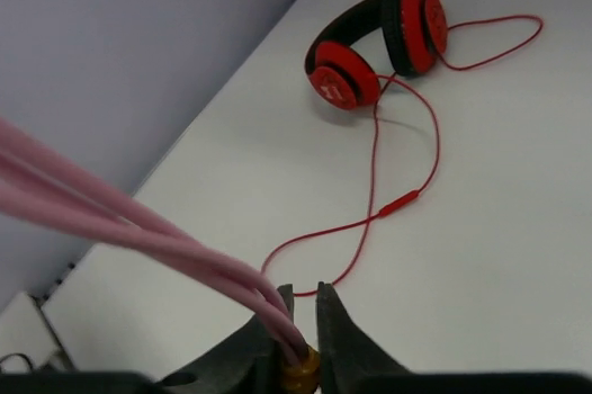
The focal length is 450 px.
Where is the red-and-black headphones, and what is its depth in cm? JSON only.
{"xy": [407, 14], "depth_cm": 43.8}
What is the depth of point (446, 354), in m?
0.33
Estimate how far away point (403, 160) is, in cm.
44.5
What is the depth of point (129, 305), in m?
0.54
